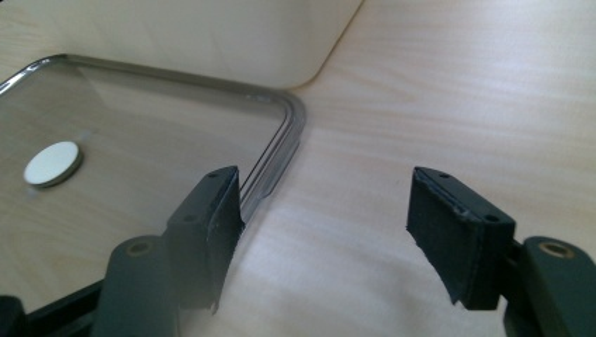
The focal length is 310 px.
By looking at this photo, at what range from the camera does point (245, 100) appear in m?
0.213

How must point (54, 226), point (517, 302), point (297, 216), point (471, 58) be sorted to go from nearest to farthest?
point (517, 302), point (297, 216), point (54, 226), point (471, 58)

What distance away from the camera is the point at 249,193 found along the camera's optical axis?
166mm

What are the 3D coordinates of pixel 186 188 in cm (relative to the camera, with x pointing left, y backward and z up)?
(6.4, -17.5, -1.2)

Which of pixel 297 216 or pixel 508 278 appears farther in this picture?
pixel 297 216

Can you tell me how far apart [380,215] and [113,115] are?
0.675 ft

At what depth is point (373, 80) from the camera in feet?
0.671

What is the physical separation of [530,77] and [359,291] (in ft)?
0.546

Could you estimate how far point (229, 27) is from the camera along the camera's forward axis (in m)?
0.180

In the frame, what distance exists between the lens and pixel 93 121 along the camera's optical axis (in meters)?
0.229

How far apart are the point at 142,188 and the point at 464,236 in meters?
0.171

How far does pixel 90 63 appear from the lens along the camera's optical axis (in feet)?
0.923

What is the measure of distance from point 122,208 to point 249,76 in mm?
115

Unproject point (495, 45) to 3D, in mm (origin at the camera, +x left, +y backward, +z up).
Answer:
(-134, -206, 83)

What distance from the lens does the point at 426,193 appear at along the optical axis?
0.087 meters

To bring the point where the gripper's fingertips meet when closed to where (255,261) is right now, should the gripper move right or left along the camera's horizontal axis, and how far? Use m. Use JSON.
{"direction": "left", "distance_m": 0.029}

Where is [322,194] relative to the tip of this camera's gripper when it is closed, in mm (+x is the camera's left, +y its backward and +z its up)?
(-4, -46, -7)

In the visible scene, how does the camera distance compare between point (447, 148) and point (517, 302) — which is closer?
point (517, 302)

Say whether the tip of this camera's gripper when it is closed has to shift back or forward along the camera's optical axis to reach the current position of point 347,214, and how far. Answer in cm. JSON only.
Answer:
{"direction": "forward", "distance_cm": 3.7}

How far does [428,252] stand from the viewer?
0.089 meters

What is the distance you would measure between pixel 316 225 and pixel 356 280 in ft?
0.103

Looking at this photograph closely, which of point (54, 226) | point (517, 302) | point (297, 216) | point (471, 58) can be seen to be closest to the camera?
point (517, 302)

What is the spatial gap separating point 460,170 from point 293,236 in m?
0.090

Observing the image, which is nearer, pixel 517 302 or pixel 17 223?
pixel 517 302

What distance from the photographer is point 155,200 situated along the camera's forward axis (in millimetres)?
173

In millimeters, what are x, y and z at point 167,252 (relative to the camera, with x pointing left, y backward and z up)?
(28, -65, -18)

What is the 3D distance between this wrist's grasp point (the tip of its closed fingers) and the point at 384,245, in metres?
0.048
